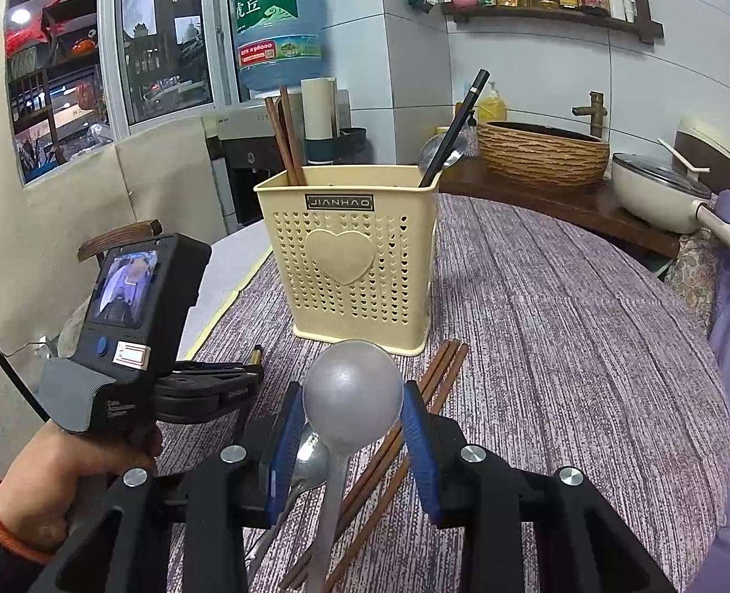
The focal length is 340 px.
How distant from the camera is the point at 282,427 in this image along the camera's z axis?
8.6 cm

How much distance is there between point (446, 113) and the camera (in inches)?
42.10

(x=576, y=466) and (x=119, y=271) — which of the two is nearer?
(x=119, y=271)

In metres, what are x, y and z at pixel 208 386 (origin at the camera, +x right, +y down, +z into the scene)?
(-0.080, 0.046, 0.154)

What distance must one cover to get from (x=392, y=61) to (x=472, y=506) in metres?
1.01

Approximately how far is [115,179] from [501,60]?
1.29 meters

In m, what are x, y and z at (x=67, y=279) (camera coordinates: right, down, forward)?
(-0.823, -0.055, 0.659)

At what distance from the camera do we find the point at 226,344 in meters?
0.33

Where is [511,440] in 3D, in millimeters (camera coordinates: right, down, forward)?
(110, 106, 218)

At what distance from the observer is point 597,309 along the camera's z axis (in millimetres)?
332

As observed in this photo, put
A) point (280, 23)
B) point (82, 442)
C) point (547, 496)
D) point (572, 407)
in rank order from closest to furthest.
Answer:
point (547, 496), point (82, 442), point (572, 407), point (280, 23)

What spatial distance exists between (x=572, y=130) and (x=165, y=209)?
4.402 ft

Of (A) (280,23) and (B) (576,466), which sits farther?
(A) (280,23)

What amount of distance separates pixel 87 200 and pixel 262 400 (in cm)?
86.8

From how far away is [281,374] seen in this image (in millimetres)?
292

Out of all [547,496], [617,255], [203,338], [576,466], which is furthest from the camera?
[617,255]

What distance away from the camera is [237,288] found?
1.386ft

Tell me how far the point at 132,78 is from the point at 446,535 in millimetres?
1233

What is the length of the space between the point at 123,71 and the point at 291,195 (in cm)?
97.2

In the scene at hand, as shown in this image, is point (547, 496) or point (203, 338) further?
point (203, 338)

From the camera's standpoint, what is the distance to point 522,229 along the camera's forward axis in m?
0.52

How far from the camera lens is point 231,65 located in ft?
2.93

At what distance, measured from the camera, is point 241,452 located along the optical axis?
7.3 cm
